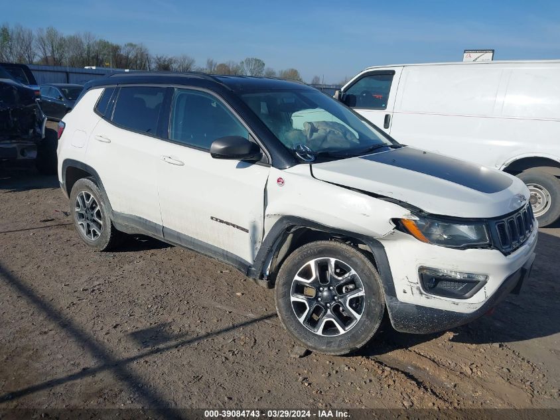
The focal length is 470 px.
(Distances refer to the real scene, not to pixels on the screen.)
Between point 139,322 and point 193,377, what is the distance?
866 mm

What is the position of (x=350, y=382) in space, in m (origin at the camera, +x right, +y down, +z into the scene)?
(0.44, 1.09, 2.97)

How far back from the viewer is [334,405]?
2.77 meters

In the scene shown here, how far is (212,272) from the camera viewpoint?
4614mm

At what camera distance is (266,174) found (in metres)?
3.34

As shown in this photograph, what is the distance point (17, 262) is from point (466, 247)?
4224 mm

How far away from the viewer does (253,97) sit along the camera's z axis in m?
3.77

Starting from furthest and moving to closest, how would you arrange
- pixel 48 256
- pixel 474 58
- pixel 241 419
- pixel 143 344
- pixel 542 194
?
pixel 474 58
pixel 542 194
pixel 48 256
pixel 143 344
pixel 241 419

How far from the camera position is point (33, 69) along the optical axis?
99.7 feet

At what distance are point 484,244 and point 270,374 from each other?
5.14 ft

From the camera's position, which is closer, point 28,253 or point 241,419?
point 241,419

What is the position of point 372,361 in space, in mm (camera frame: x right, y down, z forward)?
(632, 1033, 3211)

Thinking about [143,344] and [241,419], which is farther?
[143,344]

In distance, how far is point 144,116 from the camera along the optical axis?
429 centimetres

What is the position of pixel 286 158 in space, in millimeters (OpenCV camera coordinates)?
(49, -366, 3320)

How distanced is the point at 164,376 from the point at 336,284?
4.13ft

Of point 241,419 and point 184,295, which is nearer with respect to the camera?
point 241,419

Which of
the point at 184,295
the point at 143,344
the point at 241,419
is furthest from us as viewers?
the point at 184,295

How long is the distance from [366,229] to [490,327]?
5.23 ft

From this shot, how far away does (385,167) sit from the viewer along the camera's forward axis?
3.31 meters

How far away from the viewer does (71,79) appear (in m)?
31.1

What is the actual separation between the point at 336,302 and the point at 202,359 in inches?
38.7

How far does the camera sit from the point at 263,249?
11.1 ft
